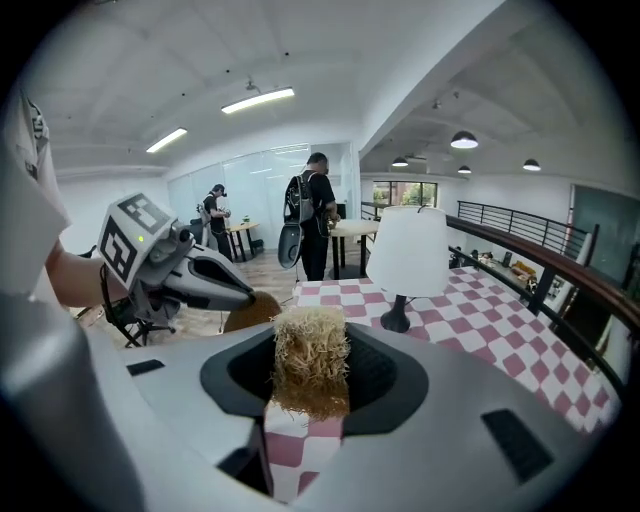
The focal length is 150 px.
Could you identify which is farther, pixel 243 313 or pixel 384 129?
pixel 384 129

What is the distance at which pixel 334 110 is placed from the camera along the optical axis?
249.3cm

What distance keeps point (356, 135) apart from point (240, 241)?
3431 millimetres

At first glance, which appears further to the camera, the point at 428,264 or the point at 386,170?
the point at 386,170

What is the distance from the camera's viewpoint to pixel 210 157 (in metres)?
3.037

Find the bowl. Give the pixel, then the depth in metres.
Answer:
(250, 312), 0.178 metres

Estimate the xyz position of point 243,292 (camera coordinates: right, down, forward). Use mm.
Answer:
(-90, 51, 173)

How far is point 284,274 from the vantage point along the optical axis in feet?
8.100

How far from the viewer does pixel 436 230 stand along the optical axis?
0.256m

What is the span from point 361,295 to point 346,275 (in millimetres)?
1521

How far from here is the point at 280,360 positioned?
6.9cm

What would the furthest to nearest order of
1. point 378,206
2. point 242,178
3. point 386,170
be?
1. point 386,170
2. point 242,178
3. point 378,206

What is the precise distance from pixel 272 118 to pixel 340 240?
3088mm

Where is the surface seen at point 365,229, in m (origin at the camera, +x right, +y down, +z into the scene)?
(0.559, -0.248, 1.673)

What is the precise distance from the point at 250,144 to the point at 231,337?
13.336 ft

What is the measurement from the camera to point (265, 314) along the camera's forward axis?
0.177 meters

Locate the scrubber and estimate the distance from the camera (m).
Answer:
(312, 359), 0.070 m

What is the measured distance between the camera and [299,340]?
72 millimetres

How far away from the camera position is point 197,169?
3148 millimetres
